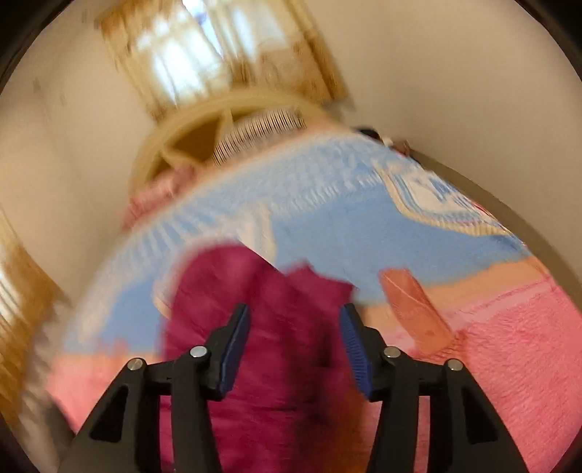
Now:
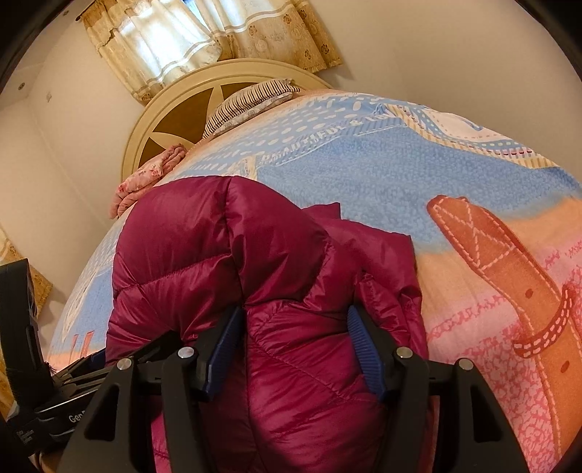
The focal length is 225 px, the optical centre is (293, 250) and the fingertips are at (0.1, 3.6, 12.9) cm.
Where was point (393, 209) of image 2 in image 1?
[357, 271]
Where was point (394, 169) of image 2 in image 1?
[366, 239]
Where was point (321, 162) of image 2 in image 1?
[317, 223]
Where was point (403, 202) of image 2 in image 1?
[365, 267]
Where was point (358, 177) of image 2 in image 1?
[341, 243]
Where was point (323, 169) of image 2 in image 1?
[317, 231]
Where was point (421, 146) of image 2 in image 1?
[393, 217]
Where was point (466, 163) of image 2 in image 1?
[422, 236]
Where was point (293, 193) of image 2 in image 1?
[295, 250]
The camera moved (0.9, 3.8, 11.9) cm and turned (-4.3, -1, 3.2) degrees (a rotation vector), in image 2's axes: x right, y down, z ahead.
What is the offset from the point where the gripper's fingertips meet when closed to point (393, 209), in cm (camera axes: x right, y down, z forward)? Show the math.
Same point in image 1: (357, 271)
Lens distortion: too large to triangulate
Depth by eye ≈ 17.5 cm
Right of the camera ≈ 8.5 cm
Down from the camera ≈ -3.5 cm
From the fingertips = (right, down, depth) − fingertips = (8.5, -3.5, 17.5) − (0.1, 3.6, 12.9) = (8.4, -7.1, 4.6) cm
Between the fingers? no
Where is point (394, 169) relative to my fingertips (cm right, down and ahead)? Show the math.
Same point in image 1: (366, 239)
Lens distortion: too large to triangulate
Depth by eye ≈ 21.2 cm
Right of the camera ≈ 10.9 cm
Down from the camera ≈ -8.7 cm
From the fingertips = (right, down, depth) − fingertips = (10.9, -8.7, 21.2) − (0.1, 3.6, 12.9) = (10.8, -12.3, 8.3) cm
Between the fingers? no
